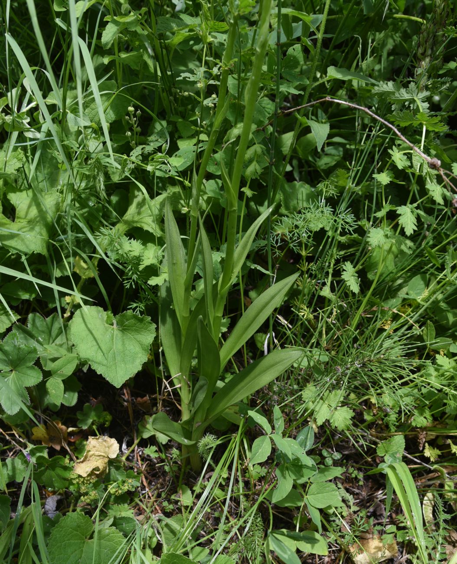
Is the surface at 26,454 in front of the upright green stem at pixel 213,137, as seen from the camera? Answer yes or no.
Answer:
no
Camera-to-broad green leaf at pixel 175,261 range (inches)?
Answer:
26.9 inches.
depth from camera for the surface at 123,304
In inches, please.
Answer:
About 31.4 inches.
Estimate the camera's range to the surface at 60,471. In inches, please.
Answer:
That's 27.3 inches.
What is the depth value of the surface at 47,415 (inches)?
Answer:
Somewhere near 29.9 inches.
Estimate, in the real 3D scene, the distance from the upright green stem at pixel 213,137 to the broad green leaf at pixel 175,261. In inches, please.
Answer:
My estimate is 5.2 inches.
